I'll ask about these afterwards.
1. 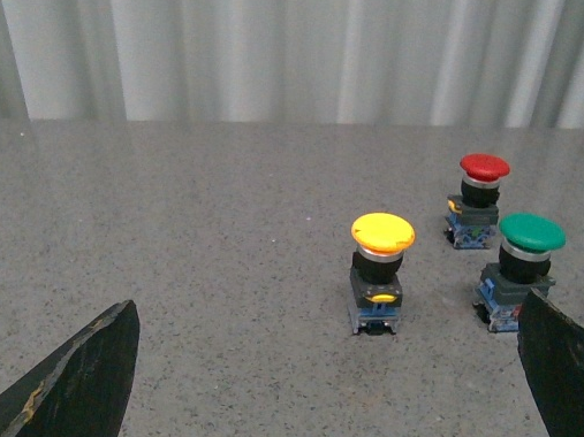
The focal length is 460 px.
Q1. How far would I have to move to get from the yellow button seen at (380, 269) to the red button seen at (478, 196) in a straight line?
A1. Around 14.9 cm.

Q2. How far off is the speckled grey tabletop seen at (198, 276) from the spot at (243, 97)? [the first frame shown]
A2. Around 39.2 cm.

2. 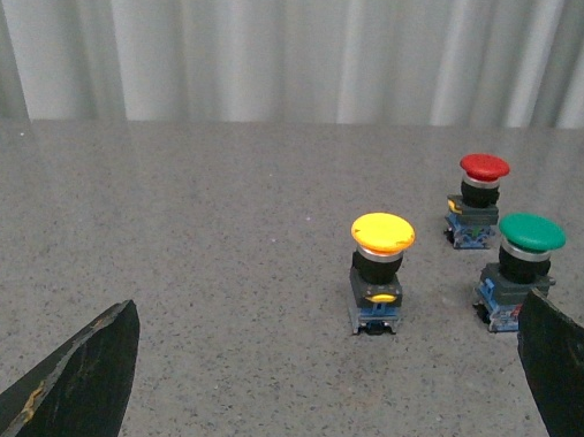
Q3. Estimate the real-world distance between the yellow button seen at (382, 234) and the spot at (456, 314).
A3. Around 10.0 cm.

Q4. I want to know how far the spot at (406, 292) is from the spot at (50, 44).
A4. Around 60.8 cm.

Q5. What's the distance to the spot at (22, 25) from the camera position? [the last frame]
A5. Around 62.3 cm.

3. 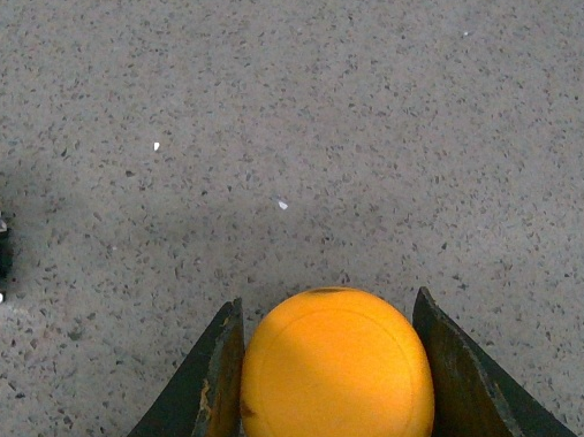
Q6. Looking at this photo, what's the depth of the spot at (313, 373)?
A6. Around 8.3 cm.

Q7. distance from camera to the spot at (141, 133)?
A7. Around 19.0 cm.

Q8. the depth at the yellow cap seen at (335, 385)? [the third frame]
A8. Around 8.2 cm.

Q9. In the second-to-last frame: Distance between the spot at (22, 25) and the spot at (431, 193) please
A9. Around 59.2 cm.

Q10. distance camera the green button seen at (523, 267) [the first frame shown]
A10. Around 29.2 cm.

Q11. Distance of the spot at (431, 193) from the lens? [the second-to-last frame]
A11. Around 49.8 cm.

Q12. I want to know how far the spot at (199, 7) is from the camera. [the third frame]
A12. Around 22.9 cm.

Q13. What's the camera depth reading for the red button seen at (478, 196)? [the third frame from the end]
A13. Around 38.3 cm.

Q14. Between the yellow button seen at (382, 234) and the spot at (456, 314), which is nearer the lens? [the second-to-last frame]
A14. The yellow button seen at (382, 234).

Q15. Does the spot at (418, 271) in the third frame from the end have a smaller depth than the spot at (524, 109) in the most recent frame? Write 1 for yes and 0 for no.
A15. 0

